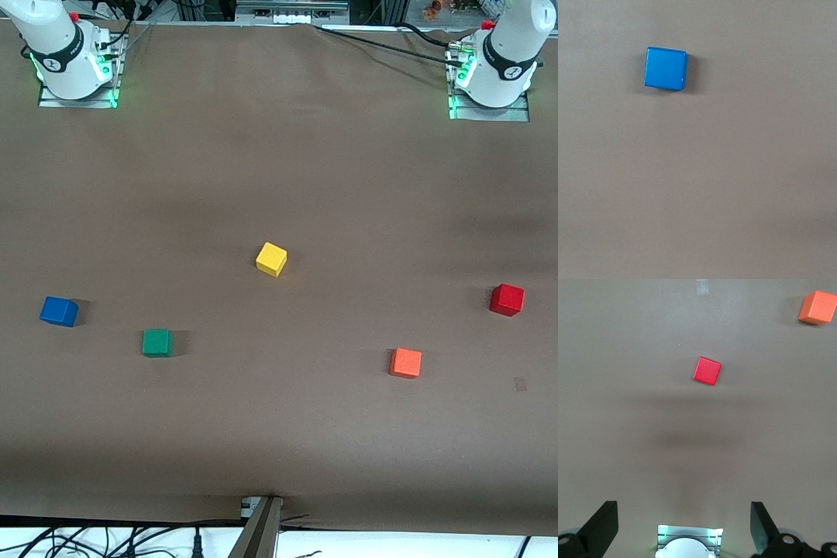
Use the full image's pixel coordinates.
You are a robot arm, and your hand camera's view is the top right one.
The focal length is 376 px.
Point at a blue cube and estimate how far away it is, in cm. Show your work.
Pixel: (665, 68)
Endpoints: (663, 89), (668, 48)
Size in the image = sqrt((668 - 663)^2 + (89 - 48)^2) = 41 px
Physical size: about 5.3 cm
Depth = focal length * physical size / size in the image = 376 * 5.3 / 41 = 48.6 cm
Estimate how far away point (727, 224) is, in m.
0.591
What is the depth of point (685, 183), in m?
0.575
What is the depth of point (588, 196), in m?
0.588
